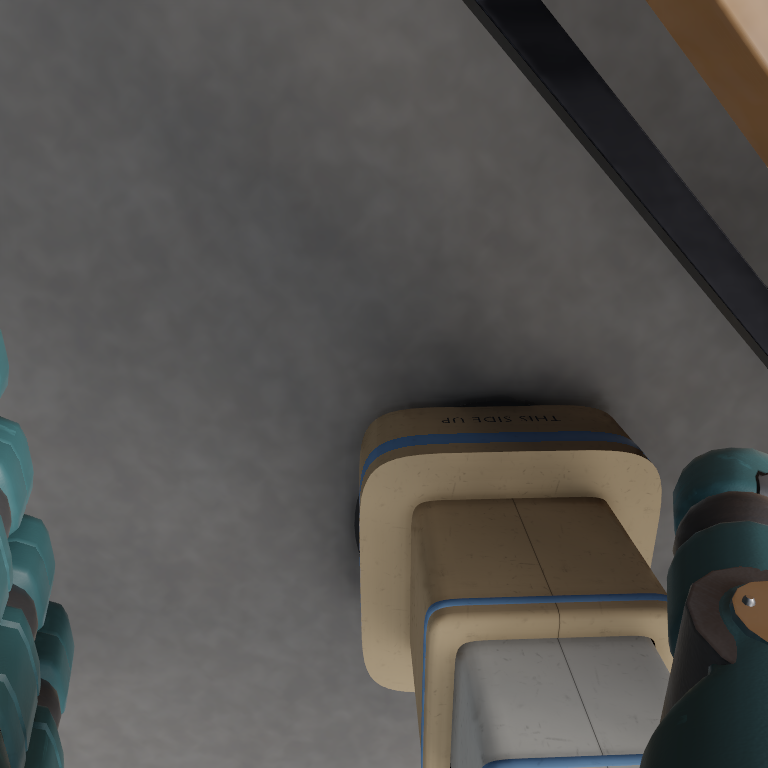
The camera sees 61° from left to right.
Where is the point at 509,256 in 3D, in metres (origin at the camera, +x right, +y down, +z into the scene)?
(0.215, -0.219, 1.120)

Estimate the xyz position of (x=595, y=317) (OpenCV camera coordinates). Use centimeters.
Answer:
(37.8, -11.9, 116.7)

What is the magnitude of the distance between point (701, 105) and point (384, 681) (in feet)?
3.70

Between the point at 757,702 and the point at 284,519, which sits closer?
the point at 757,702

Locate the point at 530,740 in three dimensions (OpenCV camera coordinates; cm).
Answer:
(15.6, 37.9, 69.5)

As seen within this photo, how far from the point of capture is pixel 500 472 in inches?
41.46

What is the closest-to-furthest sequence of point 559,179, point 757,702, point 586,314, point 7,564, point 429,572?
1. point 757,702
2. point 7,564
3. point 429,572
4. point 559,179
5. point 586,314

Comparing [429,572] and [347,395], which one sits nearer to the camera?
[429,572]

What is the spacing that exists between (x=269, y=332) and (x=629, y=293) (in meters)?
0.64

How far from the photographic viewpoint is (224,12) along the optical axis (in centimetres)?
96.8

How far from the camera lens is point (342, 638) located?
1424 millimetres

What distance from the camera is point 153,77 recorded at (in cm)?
99.7

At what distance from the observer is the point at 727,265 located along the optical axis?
80.1 cm

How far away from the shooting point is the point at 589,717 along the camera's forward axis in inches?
28.39

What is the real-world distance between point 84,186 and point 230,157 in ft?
0.79

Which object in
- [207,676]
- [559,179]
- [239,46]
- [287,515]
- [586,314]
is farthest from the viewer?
[207,676]

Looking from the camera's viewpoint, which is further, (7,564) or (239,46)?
(239,46)

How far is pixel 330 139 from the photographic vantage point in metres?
1.04

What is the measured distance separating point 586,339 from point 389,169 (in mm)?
463

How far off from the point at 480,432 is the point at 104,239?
706mm

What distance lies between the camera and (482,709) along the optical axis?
0.73 meters

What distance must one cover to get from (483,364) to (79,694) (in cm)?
115.9

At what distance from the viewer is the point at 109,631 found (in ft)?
4.58
